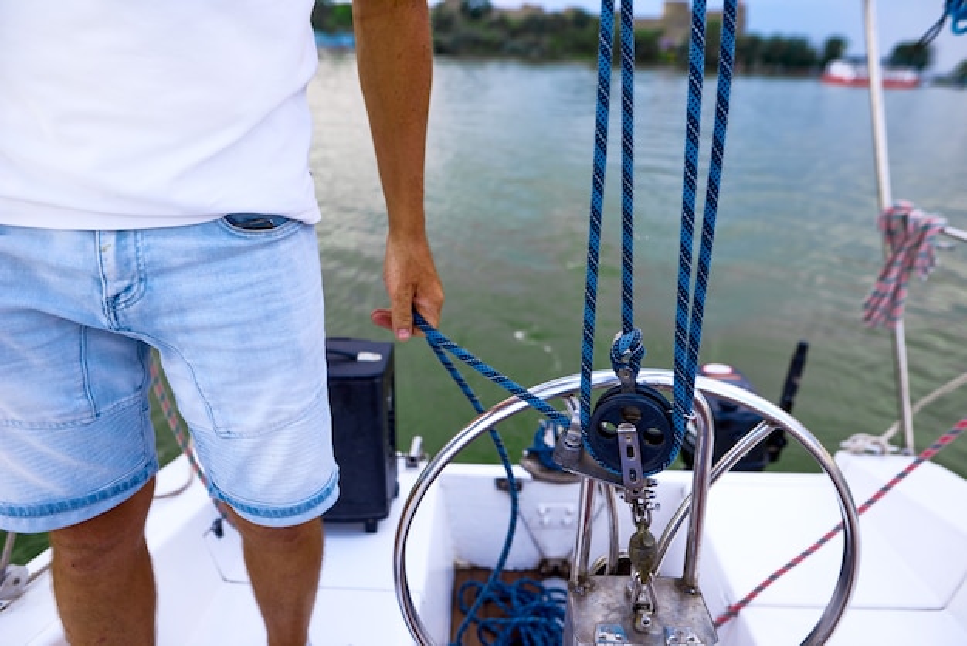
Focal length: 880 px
**Question:** the spot at column 249, row 503 further than 50 centimetres from cam
**Answer:** Yep

**Question:** Guess how far the pulley block seen at column 643, row 422 is from the lens. A rough figure will do.
**Answer:** Its depth is about 84 centimetres.

**Question:** So how far away from us is the black speaker seen at column 363, row 428 in this picture? A rough figure will do.
**Answer:** About 151 centimetres from the camera.

**Question:** How far is the spot at column 111, row 257 from me, looking through this camera? A rough figure will do.
**Answer:** Approximately 86 centimetres.

**Question:** ok so the spot at column 40, row 27 and the spot at column 403, row 316, which one is further away from the camera in this shot
**Answer:** My answer is the spot at column 403, row 316.

**Question:** distance from the black speaker seen at column 363, row 428 to the pulley block seen at column 643, row 422? A rough figure will do.
**Answer:** The distance is about 77 centimetres.

